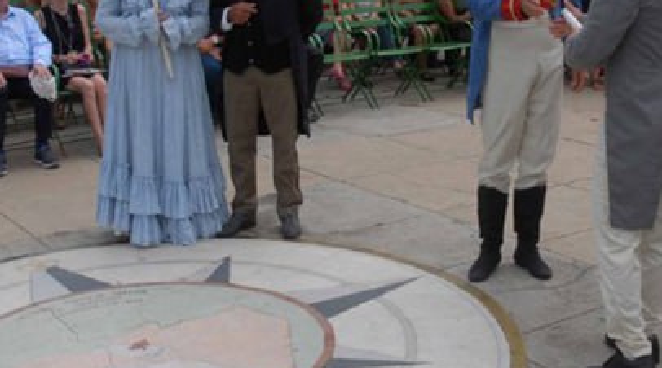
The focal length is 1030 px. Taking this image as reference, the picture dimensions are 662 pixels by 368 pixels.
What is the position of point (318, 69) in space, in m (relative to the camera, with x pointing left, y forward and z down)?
(0.09, 7.75, -0.86)

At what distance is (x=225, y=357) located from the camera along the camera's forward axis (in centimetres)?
417

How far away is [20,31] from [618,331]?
5.48 meters

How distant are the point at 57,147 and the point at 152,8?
2967 millimetres

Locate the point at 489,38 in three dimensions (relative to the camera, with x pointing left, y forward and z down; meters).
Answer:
(-0.77, 4.92, -0.70)

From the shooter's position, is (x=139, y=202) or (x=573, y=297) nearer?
(x=573, y=297)

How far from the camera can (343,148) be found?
26.2 feet

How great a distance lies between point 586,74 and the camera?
431 cm

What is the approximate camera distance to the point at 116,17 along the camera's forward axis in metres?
5.63

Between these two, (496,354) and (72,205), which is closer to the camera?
(496,354)

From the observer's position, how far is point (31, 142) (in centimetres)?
836

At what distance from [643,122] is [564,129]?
4.84 meters

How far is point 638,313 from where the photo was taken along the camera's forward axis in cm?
374

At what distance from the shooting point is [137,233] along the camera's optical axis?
5680mm

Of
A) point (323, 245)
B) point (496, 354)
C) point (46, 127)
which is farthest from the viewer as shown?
point (46, 127)

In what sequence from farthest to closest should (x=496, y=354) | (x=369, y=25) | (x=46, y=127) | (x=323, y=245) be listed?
(x=369, y=25) > (x=46, y=127) > (x=323, y=245) > (x=496, y=354)

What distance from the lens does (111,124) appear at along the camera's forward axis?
5.73m

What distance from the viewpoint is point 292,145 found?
5855 mm

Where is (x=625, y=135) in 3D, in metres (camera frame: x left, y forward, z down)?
(-1.06, 3.67, -0.17)

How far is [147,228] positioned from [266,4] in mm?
1379

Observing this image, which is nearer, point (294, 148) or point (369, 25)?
point (294, 148)

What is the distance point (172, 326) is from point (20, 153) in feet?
13.3

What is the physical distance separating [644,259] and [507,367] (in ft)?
2.23
